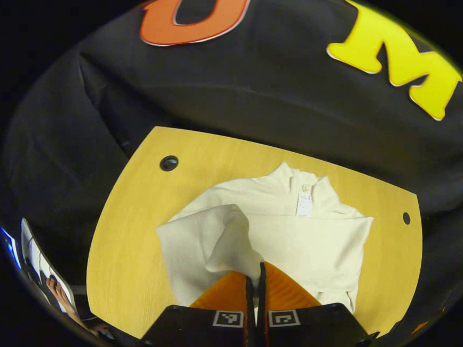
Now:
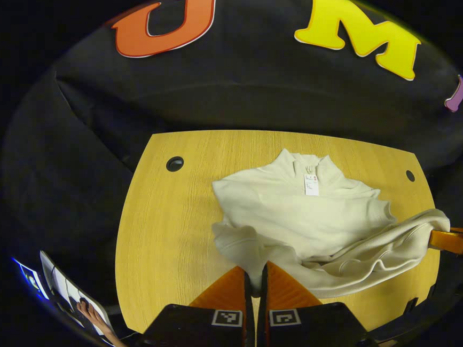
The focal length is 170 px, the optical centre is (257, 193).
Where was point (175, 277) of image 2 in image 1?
[146, 273]
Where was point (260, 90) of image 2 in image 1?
[274, 103]
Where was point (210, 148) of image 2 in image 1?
[210, 151]
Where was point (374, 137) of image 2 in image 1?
[375, 170]
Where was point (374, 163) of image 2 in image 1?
[369, 195]
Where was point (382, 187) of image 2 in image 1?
[375, 217]
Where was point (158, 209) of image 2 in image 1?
[144, 202]
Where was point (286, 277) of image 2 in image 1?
on the gripper
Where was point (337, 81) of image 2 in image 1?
[354, 109]
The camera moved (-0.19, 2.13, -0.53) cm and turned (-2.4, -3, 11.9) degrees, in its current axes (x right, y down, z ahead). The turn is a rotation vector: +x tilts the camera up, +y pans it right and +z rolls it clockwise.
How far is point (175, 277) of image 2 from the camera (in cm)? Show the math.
Match in image 1: (146, 273)
Lens distortion: too large to triangulate
Depth by eye ~ 28.6 cm
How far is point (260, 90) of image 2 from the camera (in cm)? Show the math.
Match in image 1: (274, 103)
Lens distortion: too large to triangulate
Depth by eye ~ 29.6 cm
